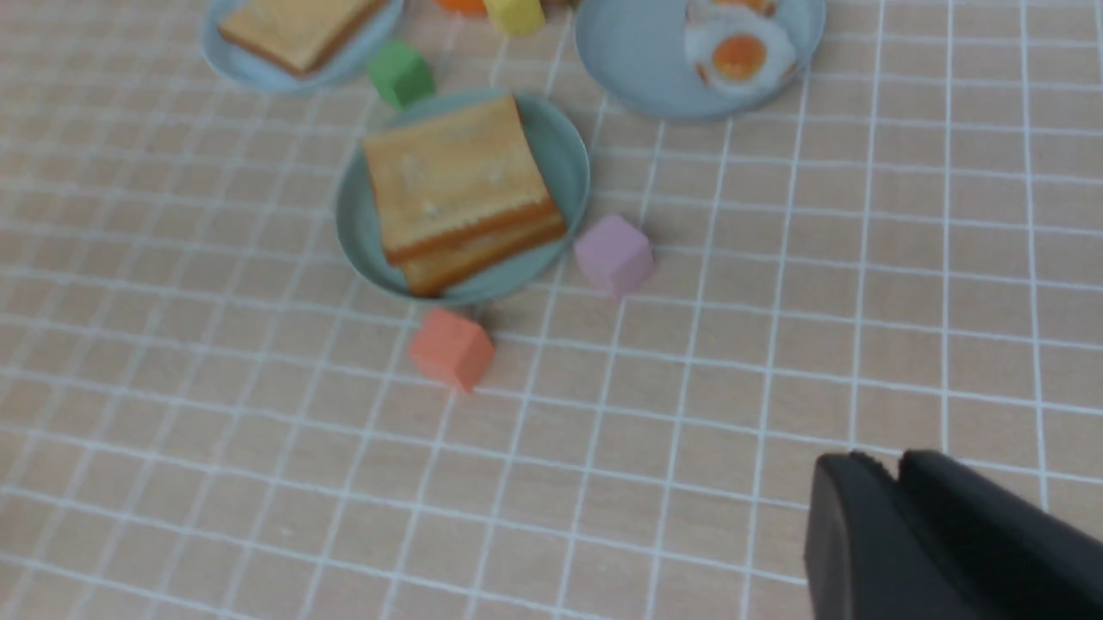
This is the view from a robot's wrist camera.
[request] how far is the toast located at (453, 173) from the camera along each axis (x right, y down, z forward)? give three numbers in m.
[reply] (-0.077, -0.101, 0.522)
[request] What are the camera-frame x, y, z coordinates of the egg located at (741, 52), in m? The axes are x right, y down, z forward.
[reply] (0.127, -0.199, 0.575)
